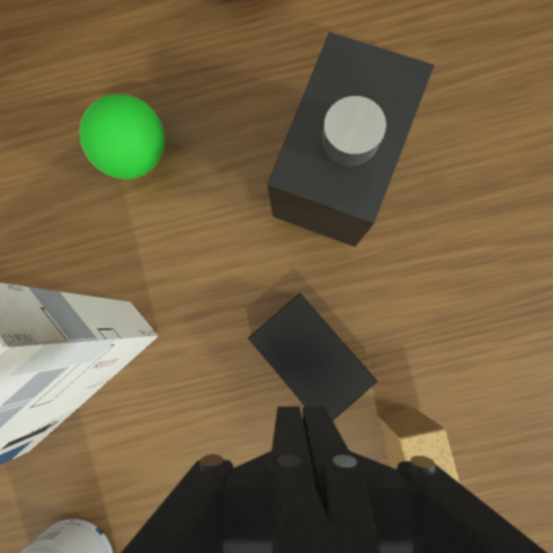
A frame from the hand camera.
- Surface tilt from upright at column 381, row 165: 90°
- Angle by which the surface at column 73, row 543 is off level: 90°
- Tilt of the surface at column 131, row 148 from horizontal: 50°
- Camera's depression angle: 83°
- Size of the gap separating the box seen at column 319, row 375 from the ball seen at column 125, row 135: 0.12 meters
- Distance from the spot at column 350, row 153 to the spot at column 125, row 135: 0.13 meters
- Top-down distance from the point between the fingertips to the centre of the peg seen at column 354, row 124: 0.13 meters
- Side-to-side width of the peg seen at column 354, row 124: 0.03 meters
